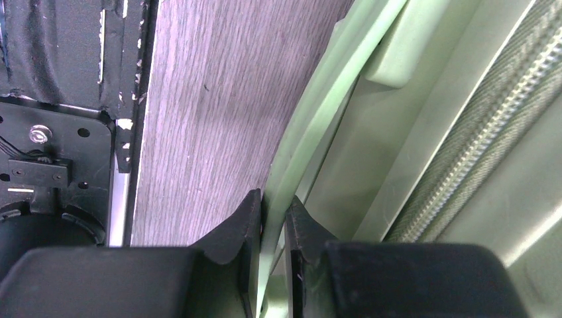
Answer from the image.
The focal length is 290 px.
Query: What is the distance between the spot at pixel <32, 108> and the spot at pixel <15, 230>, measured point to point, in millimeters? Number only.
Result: 70
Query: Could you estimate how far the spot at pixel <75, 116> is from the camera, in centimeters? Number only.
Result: 16.3
